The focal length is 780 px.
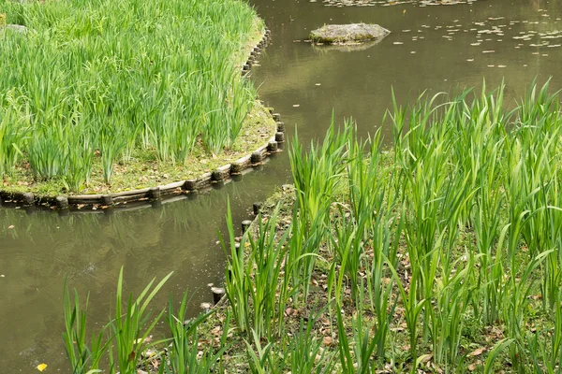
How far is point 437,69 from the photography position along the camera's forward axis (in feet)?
37.1

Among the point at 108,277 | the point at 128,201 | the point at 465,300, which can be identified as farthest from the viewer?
the point at 128,201

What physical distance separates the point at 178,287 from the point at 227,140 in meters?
2.70

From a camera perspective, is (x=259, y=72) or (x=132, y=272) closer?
(x=132, y=272)

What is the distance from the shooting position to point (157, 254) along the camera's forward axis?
5805mm

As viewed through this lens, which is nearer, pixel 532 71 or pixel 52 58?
pixel 52 58

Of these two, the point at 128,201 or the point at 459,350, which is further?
the point at 128,201

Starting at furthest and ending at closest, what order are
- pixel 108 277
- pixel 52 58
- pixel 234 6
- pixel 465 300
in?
pixel 234 6
pixel 52 58
pixel 108 277
pixel 465 300

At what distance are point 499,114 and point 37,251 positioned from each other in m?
3.75

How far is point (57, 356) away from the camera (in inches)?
174

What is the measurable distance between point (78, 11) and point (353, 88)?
14.3 ft

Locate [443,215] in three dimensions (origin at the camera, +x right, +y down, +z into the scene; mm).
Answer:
(928, 163, 4461)

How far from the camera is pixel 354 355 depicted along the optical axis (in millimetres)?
3957

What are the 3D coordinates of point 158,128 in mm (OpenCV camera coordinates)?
(-1098, -526, 7016)

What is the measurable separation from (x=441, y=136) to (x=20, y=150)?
12.9ft

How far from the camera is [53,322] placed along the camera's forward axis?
4.84m

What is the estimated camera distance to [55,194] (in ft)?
22.1

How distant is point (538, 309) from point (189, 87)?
454 centimetres

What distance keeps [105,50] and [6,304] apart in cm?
478

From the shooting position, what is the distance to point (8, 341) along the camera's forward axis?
4.64 metres

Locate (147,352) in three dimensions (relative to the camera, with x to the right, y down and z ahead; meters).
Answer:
(-0.73, 0.91, 4.30)

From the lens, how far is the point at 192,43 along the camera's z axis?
9828mm

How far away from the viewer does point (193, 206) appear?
676 cm
